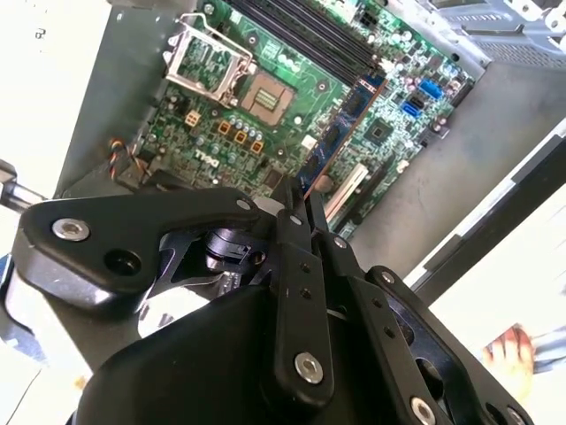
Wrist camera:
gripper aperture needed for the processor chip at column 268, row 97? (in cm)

3.9cm.

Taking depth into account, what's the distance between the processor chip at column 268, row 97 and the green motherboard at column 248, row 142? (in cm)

4.8cm.

